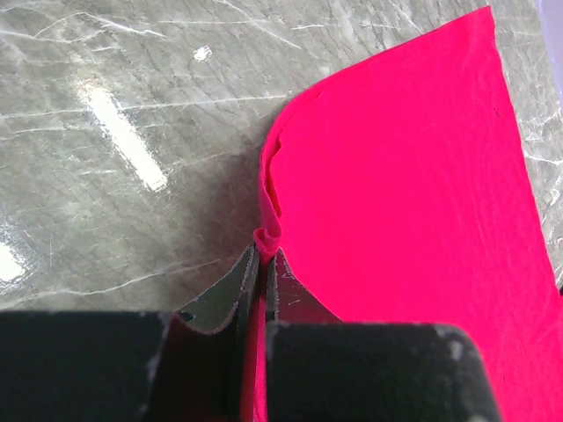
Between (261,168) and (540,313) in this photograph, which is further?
(540,313)

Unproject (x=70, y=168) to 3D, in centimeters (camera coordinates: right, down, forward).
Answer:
(-11.8, -2.5, 19.3)

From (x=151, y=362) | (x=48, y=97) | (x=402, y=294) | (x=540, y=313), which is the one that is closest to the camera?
(x=151, y=362)

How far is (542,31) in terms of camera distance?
0.436 m

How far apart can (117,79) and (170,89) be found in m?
0.031

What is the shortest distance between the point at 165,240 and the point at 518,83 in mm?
449

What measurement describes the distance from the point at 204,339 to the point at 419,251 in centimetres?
32.7

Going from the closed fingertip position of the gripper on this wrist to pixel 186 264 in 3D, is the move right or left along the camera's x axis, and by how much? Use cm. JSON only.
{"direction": "left", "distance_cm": 5.6}

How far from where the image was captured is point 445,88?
0.344 metres

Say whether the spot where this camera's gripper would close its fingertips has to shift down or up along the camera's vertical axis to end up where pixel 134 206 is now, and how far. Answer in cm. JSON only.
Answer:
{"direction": "up", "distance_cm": 2.2}

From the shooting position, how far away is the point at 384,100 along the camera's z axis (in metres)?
0.304

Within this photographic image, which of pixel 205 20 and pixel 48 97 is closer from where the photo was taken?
pixel 48 97

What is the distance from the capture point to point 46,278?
0.623 feet

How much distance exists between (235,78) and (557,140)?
475mm

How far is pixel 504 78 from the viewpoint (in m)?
0.396

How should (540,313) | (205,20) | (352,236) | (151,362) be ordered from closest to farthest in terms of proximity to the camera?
(151,362) → (205,20) → (352,236) → (540,313)

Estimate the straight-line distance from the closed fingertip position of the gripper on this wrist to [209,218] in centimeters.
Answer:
9.6

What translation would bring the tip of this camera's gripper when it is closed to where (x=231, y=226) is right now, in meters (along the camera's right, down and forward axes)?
(-0.028, -0.008, 0.093)

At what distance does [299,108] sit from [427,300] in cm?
23.0

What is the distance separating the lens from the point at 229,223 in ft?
0.791

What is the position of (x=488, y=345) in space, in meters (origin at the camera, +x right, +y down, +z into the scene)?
(0.248, 0.157, 0.404)

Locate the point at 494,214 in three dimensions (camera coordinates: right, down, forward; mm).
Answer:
(251, 1, 399)

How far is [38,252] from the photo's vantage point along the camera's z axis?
0.188m

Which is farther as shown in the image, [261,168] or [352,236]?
[352,236]

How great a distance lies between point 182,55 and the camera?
0.220 metres

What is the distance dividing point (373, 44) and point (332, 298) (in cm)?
22.1

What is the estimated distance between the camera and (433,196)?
0.342 m
